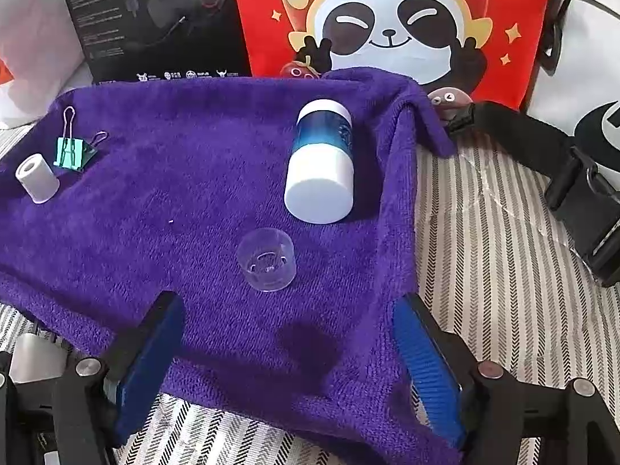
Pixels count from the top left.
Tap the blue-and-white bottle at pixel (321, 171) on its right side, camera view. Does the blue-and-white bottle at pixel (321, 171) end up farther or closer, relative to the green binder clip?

closer

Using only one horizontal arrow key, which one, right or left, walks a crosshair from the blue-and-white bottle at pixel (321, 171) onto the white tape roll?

left

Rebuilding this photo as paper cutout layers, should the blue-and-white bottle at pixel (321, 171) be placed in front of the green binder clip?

yes

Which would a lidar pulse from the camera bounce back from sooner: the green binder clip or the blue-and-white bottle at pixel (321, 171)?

the blue-and-white bottle

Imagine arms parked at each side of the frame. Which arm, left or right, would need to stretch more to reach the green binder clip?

right

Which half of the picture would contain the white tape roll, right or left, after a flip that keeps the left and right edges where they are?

left

